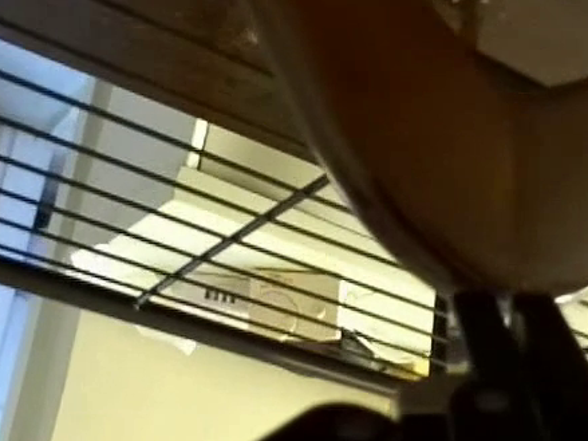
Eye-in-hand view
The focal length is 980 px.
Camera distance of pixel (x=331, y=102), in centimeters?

16.5

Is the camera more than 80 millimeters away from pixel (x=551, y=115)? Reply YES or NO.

YES.

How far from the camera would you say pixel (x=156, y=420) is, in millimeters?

1363

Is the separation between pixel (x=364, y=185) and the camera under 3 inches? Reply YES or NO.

NO.

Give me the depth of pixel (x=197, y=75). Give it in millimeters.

525

